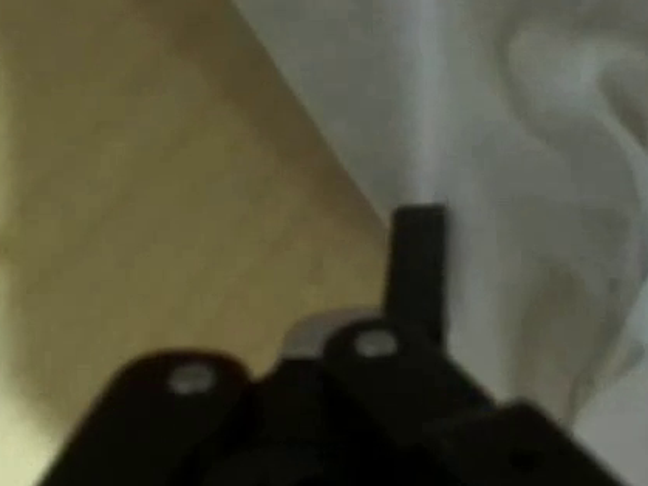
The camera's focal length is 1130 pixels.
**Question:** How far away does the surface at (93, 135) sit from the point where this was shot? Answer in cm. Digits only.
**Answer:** 19.0

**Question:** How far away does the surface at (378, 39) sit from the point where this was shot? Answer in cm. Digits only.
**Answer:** 16.3

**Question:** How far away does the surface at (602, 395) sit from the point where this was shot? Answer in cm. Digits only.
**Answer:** 17.9

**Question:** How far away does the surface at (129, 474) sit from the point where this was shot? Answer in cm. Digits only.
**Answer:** 10.4

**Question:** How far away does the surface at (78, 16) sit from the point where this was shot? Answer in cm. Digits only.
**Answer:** 17.8

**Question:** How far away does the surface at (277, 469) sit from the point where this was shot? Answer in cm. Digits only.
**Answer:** 11.7

